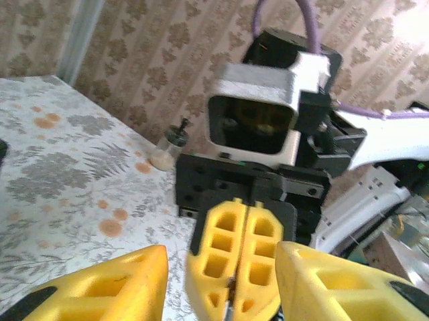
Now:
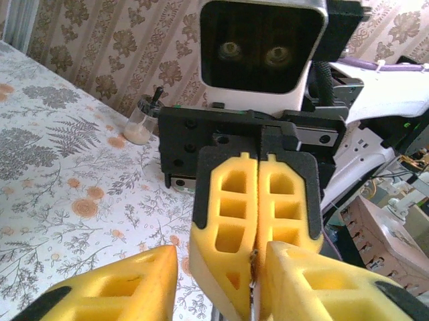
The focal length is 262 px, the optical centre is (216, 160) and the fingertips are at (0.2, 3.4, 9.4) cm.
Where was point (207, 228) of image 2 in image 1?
[198, 255]
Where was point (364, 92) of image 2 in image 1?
[369, 140]
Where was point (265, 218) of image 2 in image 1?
[245, 253]
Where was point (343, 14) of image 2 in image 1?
[313, 104]
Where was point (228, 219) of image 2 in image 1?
[217, 250]
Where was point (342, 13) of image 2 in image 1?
[312, 103]
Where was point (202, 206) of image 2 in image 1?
[197, 238]
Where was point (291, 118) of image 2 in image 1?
[283, 172]
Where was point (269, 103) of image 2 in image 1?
[266, 158]
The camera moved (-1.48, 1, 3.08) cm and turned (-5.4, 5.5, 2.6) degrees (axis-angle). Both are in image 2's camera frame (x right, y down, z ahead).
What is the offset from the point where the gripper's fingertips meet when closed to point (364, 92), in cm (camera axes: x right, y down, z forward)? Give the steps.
Same point in image 1: (369, 140)
Lens distortion: small
With the camera's turn undone = (369, 140) rotated by (5.4, -5.5, -2.6) degrees = (337, 110)
Shift in x = 337 - 364 = -27 px
Pixels from centre = 337 - 216 = 121 px
Depth = (focal length × move right - pixels from centre × move ahead) / shift = (262 × (-1.48) - 121 × 3.08) / (-27) = (-387.76 - 372.68) / (-27) = -760.44 / (-27) = 28.2 cm
Right of the camera ≈ 16.1 cm
Down from the camera ≈ -7.5 cm
From the fingertips = (right, down, depth) - fingertips = (16.1, -7.5, 28.2) - (0.2, 3.4, 9.4) = (15.9, -10.9, 18.8) cm
If I closed now, would that point be between the fingertips? no
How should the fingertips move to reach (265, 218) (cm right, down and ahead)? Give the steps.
Same point in image 1: (245, 253)
Lens distortion: small
With the camera's turn undone = (245, 253) rotated by (5.4, -5.5, -2.6) degrees = (223, 225)
Shift in x = 223 - 265 = -42 px
Pixels from centre = 223 - 216 = 7 px
Depth = (focal length × move right - pixels from centre × move ahead) / shift = (262 × (-1.48) - 7 × 3.08) / (-42) = (-387.76 - 21.56) / (-42) = -409.32 / (-42) = 9.7 cm
Right of the camera = (x - centre x) × depth / focal length = (265 - 216) × 9.7 / 262 = 1.8 cm
Down from the camera = (y - centre y) × depth / focal length = (218 - 160) × 9.7 / 262 = 2.1 cm
From the fingertips = (right, down, depth) - fingertips = (1.8, 2.1, 9.7) - (0.2, 3.4, 9.4) = (1.6, -1.3, 0.3) cm
If I closed now, would that point be between the fingertips? maybe
